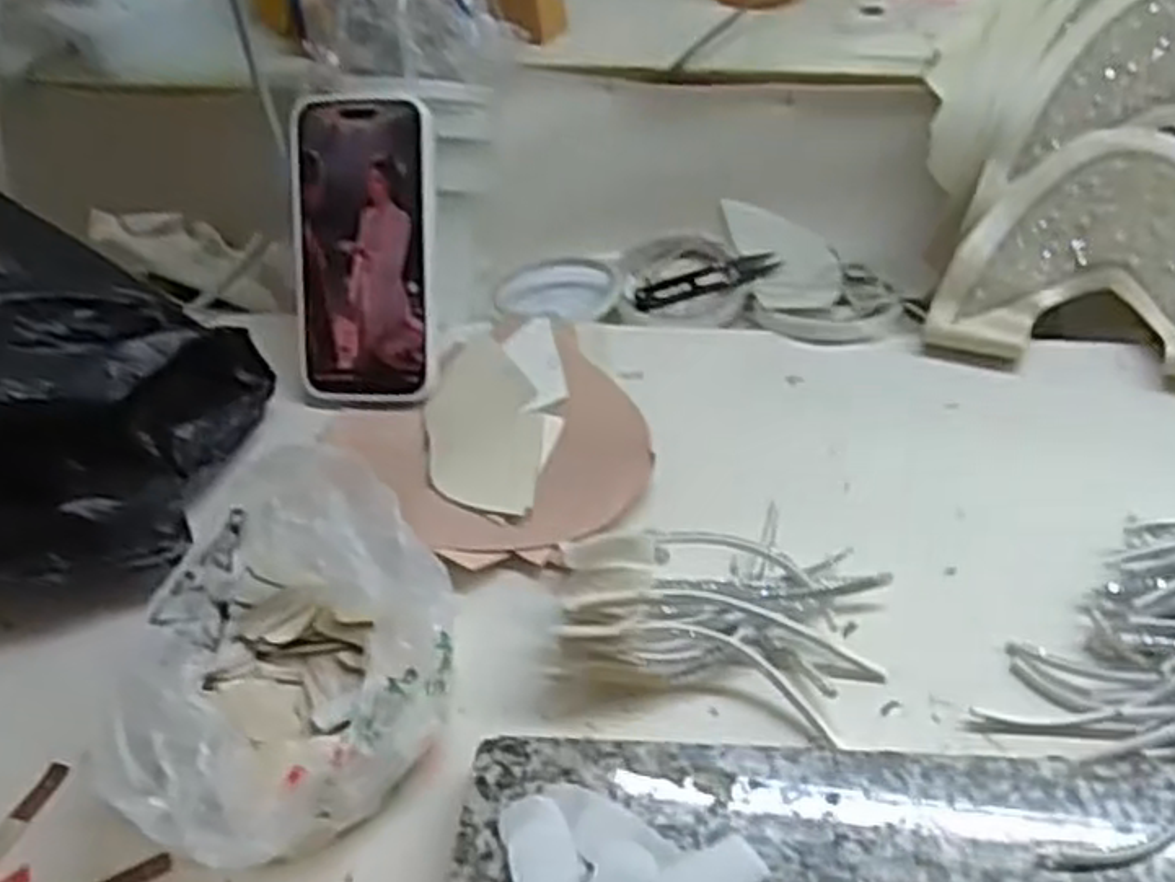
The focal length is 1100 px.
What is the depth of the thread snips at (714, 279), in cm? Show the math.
Opposite edges: (631, 300), (780, 262)
Real size across the view ≈ 10.0 cm
Size in pixels = √((780 − 631)² + (300 − 262)²) = 154 px
Distance = focal length × real size ÷ size in pixels = 1100 × 10.0 ÷ 154 = 71.4 cm
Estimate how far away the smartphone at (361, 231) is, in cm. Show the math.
Opposite edges: (359, 93), (371, 407)
Real size across the view ≈ 17.9 cm
Size in pixels = √((371 − 359)² + (407 − 93)²) = 314 px
Distance = focal length × real size ÷ size in pixels = 1100 × 17.9 ÷ 314 = 62.7 cm
